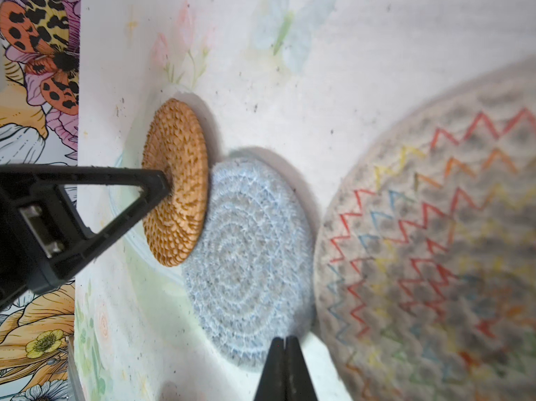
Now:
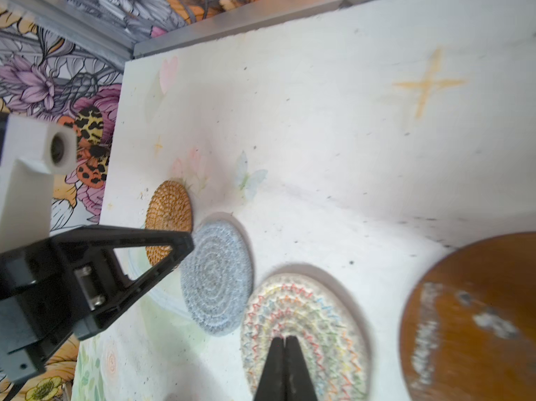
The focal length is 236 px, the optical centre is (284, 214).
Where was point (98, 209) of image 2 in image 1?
[76, 143]
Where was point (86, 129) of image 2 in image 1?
[44, 26]
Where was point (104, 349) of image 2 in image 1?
[95, 309]
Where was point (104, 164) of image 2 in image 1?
[76, 82]
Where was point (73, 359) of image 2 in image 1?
[72, 314]
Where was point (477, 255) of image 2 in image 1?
out of view
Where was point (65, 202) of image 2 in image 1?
[32, 131]
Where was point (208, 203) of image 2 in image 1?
[212, 99]
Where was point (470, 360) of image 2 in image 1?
out of view
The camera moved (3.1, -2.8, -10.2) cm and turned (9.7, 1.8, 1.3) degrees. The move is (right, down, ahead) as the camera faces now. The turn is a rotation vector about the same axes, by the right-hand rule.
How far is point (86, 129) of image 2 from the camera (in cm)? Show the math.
Same point in image 1: (44, 26)
Lens distortion: small, but non-square pixels can throw off triangulation
Estimated depth ~ 47.7 cm
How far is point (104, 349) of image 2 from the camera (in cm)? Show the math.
Same point in image 1: (95, 309)
Lens distortion: small, but non-square pixels can throw off triangulation
Estimated depth ~ 41.7 cm
